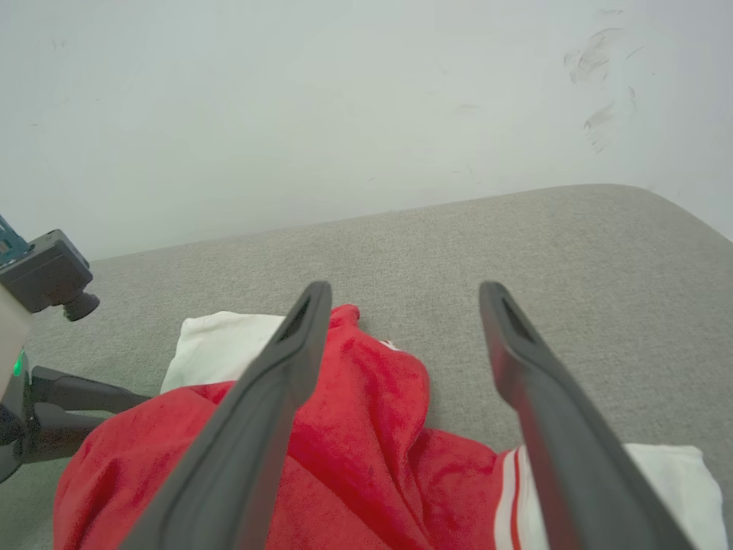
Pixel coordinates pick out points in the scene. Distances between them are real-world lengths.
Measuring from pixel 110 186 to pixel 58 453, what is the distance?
0.550 metres

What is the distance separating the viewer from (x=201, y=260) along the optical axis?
43.9 centimetres

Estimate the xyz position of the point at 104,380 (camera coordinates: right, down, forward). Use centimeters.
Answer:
(-20.4, 8.2, 30.2)

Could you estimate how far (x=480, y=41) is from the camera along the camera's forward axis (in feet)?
1.643

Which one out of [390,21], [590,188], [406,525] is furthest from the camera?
[390,21]

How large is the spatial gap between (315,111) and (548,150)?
379 mm

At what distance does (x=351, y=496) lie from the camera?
0.164 metres

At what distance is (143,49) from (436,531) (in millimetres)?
653

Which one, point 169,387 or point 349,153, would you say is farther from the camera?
point 349,153

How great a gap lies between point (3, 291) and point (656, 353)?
36.8 centimetres

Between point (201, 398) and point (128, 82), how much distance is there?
1.807 feet

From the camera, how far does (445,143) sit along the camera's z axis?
585 mm

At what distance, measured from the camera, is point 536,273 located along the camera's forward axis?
1.002 feet

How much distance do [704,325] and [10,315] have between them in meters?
0.411

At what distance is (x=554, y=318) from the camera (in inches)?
10.32

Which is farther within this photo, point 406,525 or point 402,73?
point 402,73

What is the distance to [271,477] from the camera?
6.9 centimetres

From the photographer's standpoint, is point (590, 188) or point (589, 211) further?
point (590, 188)

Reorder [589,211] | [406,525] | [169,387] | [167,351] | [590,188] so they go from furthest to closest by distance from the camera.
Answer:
[590,188], [589,211], [167,351], [169,387], [406,525]

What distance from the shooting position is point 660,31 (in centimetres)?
47.6

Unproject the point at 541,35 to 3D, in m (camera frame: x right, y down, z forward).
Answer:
(0.245, -0.338, 0.491)

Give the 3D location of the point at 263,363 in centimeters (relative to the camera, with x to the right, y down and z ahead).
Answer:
(-2.1, 1.8, 7.9)

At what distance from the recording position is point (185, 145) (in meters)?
0.598
